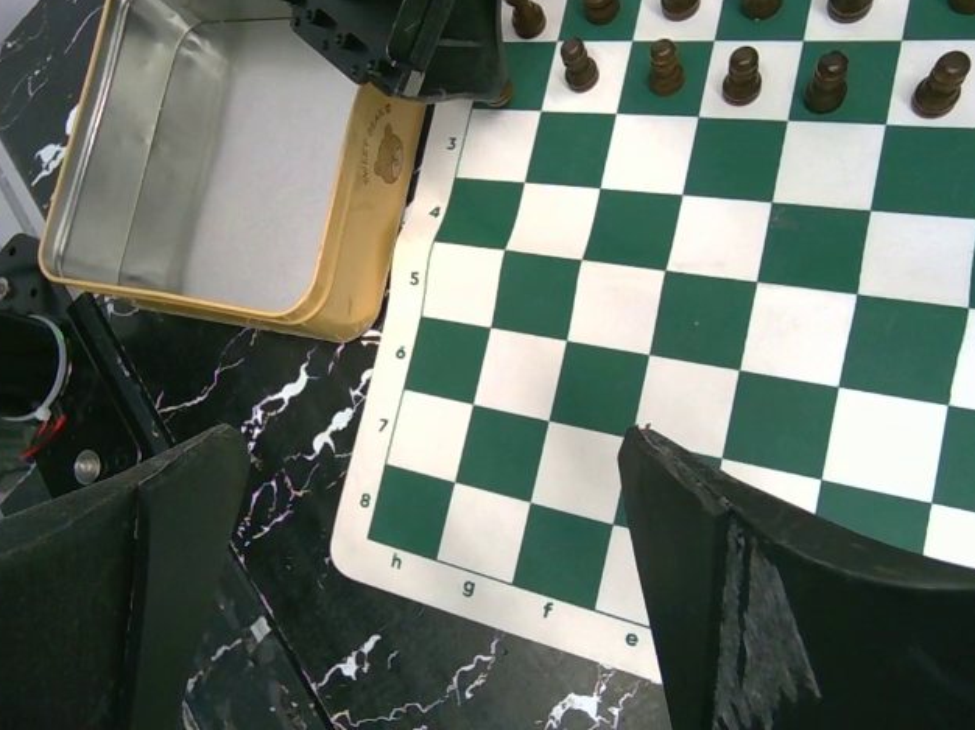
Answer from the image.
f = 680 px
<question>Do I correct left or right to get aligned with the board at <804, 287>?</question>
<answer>right</answer>
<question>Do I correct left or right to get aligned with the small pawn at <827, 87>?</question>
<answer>right</answer>
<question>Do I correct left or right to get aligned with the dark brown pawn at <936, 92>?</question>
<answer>right</answer>
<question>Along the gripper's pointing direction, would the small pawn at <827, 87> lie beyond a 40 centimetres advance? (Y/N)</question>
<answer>N</answer>
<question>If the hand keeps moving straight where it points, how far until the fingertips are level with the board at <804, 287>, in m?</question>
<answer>about 0.115 metres</answer>
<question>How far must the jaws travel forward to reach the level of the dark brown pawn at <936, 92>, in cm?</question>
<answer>about 16.0 centimetres</answer>
